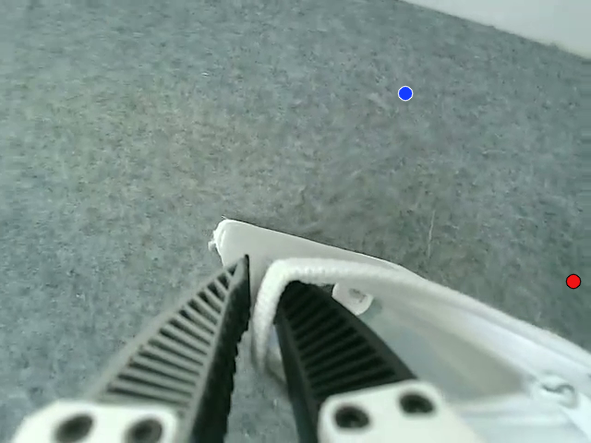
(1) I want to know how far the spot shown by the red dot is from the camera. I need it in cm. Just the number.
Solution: 33.0
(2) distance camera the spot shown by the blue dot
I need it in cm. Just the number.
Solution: 38.9
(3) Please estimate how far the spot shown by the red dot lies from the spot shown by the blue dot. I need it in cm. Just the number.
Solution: 21.2
